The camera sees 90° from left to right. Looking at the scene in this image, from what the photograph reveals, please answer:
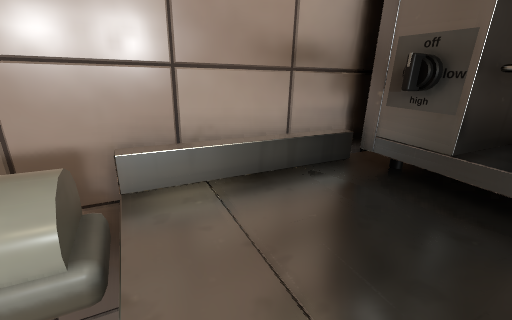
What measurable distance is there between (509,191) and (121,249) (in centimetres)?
36.0

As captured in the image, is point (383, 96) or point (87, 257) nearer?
point (87, 257)

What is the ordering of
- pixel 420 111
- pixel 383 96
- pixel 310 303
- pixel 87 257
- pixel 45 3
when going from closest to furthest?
pixel 310 303
pixel 87 257
pixel 45 3
pixel 420 111
pixel 383 96

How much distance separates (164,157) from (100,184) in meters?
0.084

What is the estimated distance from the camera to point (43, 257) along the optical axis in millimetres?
160

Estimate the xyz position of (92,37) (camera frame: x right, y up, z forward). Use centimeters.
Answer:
(-16.5, 12.4, 25.8)

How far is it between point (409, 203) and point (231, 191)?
20.3cm

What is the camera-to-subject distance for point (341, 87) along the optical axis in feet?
1.378

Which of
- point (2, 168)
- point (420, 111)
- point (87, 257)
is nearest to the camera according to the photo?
point (87, 257)

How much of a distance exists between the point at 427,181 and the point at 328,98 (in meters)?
0.186

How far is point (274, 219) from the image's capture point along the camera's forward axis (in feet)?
0.818

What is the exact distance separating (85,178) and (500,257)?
40.5 cm

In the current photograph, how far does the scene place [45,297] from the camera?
165 mm

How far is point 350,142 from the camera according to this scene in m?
0.425

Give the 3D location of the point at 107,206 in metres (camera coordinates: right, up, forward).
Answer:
(-0.182, -0.057, 0.314)

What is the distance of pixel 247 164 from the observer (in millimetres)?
349

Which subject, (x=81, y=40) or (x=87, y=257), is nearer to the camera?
(x=87, y=257)

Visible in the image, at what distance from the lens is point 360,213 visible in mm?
265

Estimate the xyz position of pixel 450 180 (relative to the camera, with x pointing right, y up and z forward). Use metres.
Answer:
(0.271, -0.029, 0.357)

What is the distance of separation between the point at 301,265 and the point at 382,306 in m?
0.056

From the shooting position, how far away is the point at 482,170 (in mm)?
268

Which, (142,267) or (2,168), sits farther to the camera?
(2,168)

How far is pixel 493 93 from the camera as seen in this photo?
0.291 m
